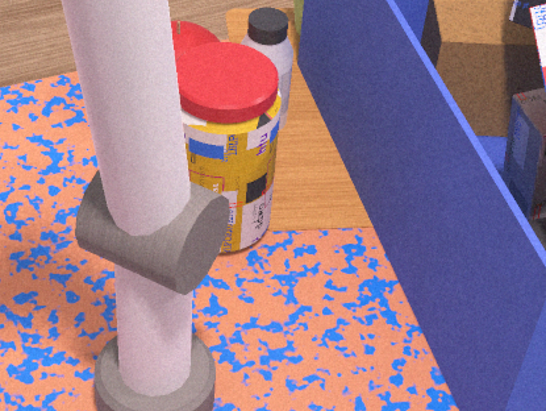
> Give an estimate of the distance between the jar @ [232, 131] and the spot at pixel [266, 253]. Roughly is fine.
121 mm
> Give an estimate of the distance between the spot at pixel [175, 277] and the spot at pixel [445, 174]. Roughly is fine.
198 mm
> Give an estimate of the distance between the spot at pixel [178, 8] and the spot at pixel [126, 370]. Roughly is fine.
1745 mm
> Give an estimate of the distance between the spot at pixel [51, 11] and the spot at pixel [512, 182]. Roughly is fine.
1698 mm
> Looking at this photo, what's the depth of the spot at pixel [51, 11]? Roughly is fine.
2269 mm
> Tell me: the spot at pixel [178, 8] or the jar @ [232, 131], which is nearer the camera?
the jar @ [232, 131]
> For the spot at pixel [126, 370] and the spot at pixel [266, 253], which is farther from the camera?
the spot at pixel [266, 253]
